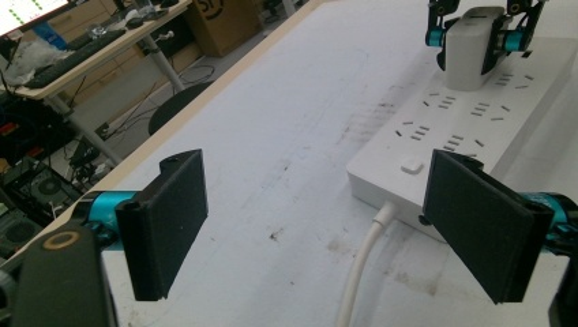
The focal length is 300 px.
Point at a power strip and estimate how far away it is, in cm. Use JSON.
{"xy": [479, 123], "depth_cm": 21.8}
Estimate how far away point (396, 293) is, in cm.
18.3
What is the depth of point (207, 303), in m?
0.219
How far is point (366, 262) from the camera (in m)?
0.203
